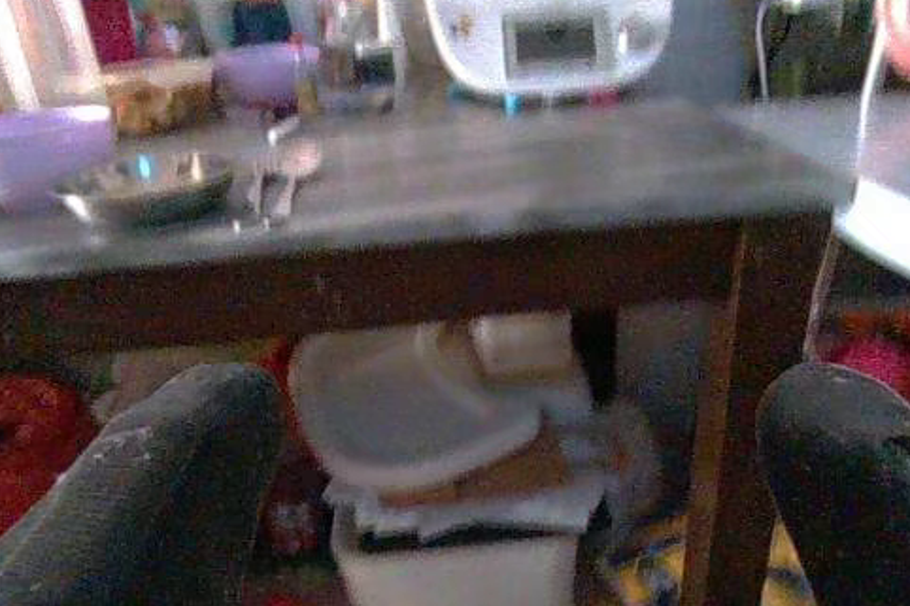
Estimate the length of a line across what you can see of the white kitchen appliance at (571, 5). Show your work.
True size ≈ 26.6 cm
Edges: (427, 5), (671, 5)
Apparent size = 671 - 427 = 244 px
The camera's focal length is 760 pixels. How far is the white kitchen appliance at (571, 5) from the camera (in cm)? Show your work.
Distance from the camera = focal length · true size / apparent size = 760 · 26.6 / 244 = 82.9 cm
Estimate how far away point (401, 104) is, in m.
0.88
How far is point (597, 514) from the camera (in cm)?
96.0
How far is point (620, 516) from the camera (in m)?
0.98
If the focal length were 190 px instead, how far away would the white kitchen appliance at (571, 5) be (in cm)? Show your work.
Distance from the camera = focal length · true size / apparent size = 190 · 26.6 / 244 = 20.7 cm
